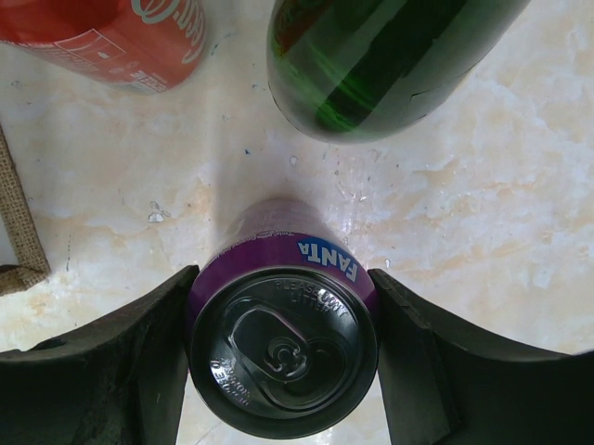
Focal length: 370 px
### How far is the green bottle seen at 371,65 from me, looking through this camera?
91 millimetres

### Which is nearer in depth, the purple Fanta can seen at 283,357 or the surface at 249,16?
the purple Fanta can seen at 283,357

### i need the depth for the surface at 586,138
216 millimetres

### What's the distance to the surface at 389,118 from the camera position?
113 millimetres

